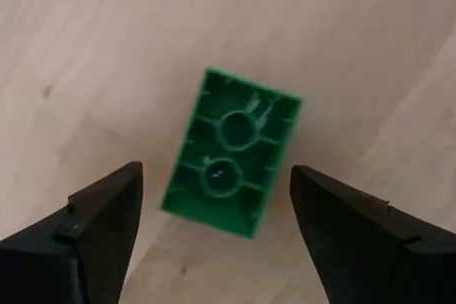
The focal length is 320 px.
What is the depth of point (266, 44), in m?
0.119
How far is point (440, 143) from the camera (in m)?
0.121
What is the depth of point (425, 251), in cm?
5.6
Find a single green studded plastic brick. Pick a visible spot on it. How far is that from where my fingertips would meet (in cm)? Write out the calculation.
Where the fingertips would meet: at (220, 184), depth ≈ 11.0 cm
Single green studded plastic brick: at (233, 152), depth ≈ 11.6 cm
Forward = object depth - fingertip depth = 11.6 - 11.0 = 0.6 cm
Right of the fingertips ≈ 0.6 cm
Down from the fingertips ≈ -1.0 cm
Distance = √(forward² + right² + down²) = √(0.6² + 0.6² + (-1.0)²) = 1.3 cm
